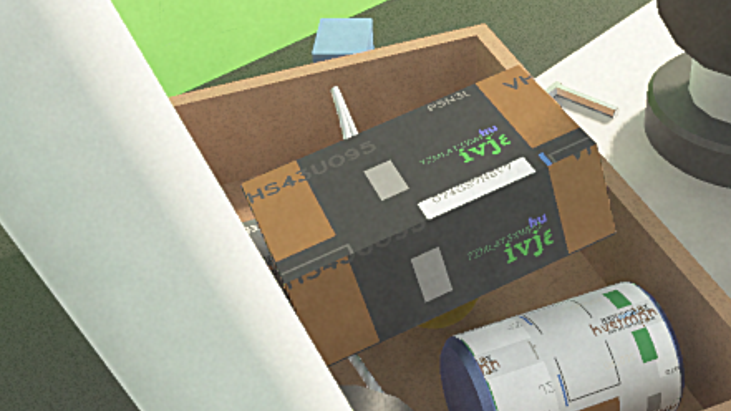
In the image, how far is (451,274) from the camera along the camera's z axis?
610 millimetres

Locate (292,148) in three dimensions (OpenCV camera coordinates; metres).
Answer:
(-0.051, -0.040, 0.832)

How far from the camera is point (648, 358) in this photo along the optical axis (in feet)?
1.953

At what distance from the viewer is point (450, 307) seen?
621 millimetres

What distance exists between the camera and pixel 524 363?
0.585m

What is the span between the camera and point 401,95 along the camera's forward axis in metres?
0.838

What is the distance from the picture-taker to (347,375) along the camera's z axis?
0.685 metres

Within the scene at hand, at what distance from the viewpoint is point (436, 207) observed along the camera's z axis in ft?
1.941

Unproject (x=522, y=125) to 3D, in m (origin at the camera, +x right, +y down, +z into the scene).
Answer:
(0.084, -0.043, 0.625)

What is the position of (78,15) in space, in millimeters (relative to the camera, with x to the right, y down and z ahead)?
(-63, -42, 263)

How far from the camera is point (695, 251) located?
75.0cm

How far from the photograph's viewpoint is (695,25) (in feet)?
2.464
